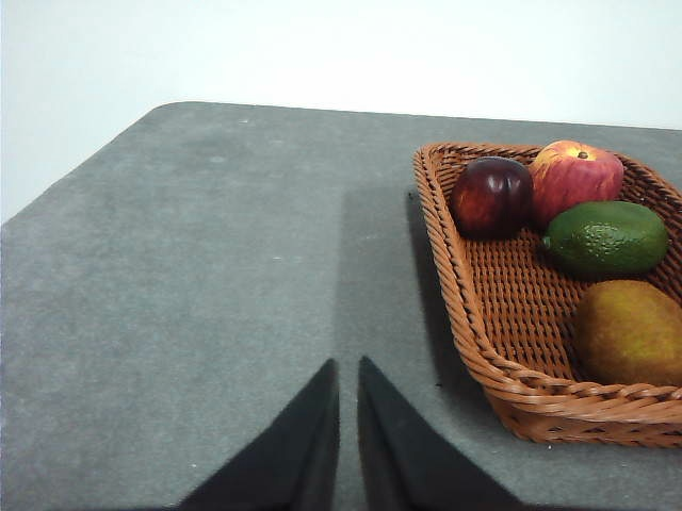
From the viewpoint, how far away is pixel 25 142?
0.722 meters

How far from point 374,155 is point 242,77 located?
252 mm

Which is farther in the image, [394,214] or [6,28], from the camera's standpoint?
[6,28]

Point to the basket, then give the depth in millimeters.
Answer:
(512,320), 313 millimeters

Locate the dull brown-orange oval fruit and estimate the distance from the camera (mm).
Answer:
(631, 333), 242 mm

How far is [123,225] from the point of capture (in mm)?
406

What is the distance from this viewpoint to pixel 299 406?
9.7cm

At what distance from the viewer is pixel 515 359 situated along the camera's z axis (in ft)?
0.940

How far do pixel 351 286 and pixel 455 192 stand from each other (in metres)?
0.117

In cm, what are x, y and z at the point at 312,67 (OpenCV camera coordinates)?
(-5.1, -26.3, 67.5)

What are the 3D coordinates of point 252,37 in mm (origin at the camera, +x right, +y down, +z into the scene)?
(-131, -294, 653)

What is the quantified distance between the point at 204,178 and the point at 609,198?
1.203 feet

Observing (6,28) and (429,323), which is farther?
(6,28)

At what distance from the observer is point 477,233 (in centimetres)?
38.4

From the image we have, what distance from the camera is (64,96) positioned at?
0.689 metres

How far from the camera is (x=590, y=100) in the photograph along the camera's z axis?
70.5 cm

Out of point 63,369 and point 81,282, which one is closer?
point 63,369

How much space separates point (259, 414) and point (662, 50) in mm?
729

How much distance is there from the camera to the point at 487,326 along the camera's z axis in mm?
305
